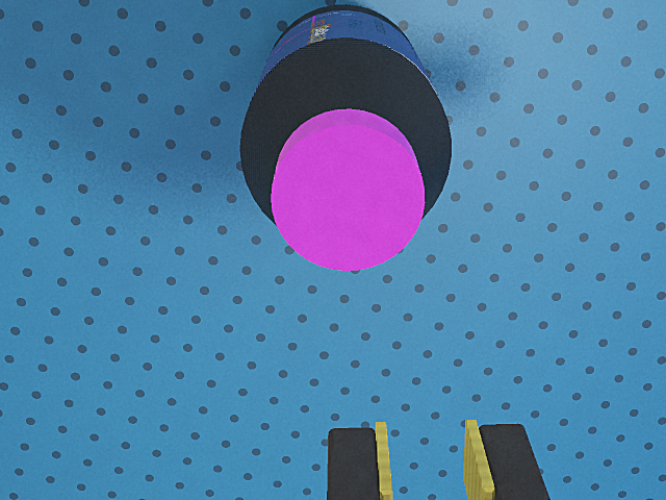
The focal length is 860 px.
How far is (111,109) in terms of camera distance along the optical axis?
0.272m

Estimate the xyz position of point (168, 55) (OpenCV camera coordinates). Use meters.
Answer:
(-0.050, -0.059, 0.265)

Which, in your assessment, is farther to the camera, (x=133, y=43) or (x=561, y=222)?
(x=561, y=222)

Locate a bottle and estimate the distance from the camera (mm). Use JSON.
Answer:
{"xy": [346, 139], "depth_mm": 164}

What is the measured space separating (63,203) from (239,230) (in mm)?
57

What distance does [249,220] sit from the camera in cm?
28.6

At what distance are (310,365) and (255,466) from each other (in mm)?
48

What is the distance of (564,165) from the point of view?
0.913 ft

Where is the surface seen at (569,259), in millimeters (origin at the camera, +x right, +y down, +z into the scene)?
(80, 3, 291)

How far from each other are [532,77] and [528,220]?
4.7cm

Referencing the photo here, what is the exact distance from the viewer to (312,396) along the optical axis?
0.311 m

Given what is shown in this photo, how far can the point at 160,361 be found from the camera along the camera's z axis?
1.005ft

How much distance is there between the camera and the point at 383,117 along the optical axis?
0.178m

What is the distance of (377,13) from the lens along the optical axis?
0.848ft

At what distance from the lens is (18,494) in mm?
328

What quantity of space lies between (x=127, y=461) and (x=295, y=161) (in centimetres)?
19.6

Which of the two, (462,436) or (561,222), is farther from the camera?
(462,436)

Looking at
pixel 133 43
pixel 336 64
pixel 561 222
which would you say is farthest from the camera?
pixel 561 222
